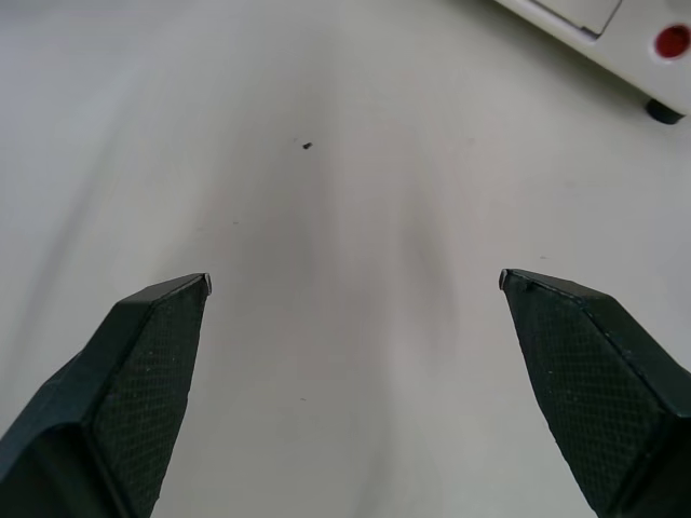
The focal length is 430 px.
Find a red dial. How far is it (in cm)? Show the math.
Location: (672, 41)
Endpoints: (672, 26), (672, 58)
Apparent span = 58 − 26 = 32 px
Physical span ≈ 1.3 cm
Distance = focal length × physical span ÷ apparent span = 430 × 1.3 ÷ 32 = 17.5 cm
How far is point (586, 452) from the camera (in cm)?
7.0
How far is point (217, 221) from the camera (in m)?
0.166
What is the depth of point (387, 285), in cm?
15.7
